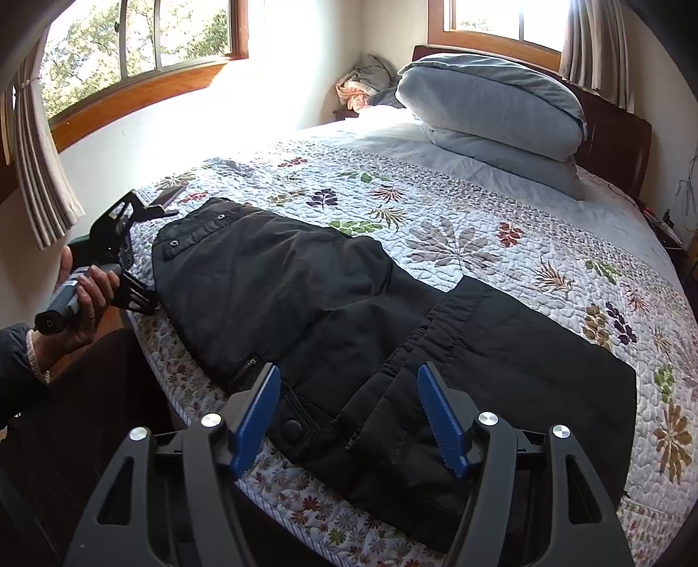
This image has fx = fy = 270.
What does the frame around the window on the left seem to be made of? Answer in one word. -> Wood
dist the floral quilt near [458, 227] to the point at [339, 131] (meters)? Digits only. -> 0.819
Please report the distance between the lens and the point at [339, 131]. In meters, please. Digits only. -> 0.987
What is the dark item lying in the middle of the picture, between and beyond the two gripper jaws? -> It is a black garment that looks like a jacket, lying folded.
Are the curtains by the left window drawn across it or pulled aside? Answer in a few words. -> Pulled aside
